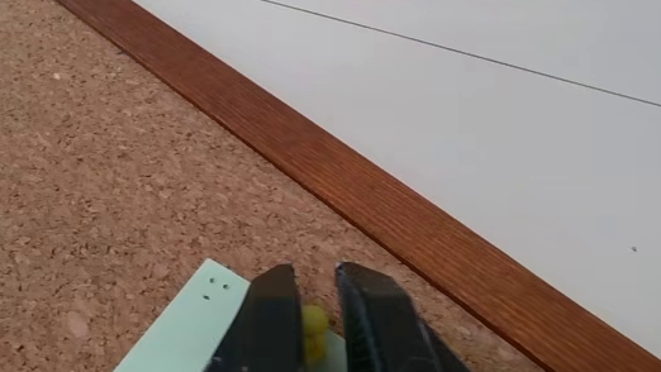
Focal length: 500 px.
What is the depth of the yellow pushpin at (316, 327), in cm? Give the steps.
Physical size ≈ 1.2 cm
Edges: (315, 304), (319, 364)
Size in the image = √((319 - 315)² + (364 - 304)²) = 60 px
Depth = focal length · physical size / size in the image = 500 · 1.2 / 60 = 10.0 cm
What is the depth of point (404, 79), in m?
0.162
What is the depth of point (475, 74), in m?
0.164
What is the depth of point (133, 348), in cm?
10.2
